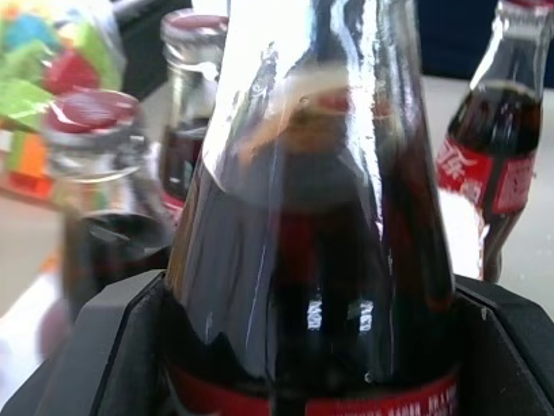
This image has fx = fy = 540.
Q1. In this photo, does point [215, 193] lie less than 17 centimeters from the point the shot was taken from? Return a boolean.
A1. true

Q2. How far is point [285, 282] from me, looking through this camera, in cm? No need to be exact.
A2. 7 centimeters

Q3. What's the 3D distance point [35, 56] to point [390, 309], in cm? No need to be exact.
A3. 43 centimeters

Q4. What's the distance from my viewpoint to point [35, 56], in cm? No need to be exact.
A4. 42 centimeters

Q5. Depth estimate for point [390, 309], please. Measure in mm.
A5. 73 millimeters

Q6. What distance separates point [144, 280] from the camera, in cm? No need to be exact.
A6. 9 centimeters

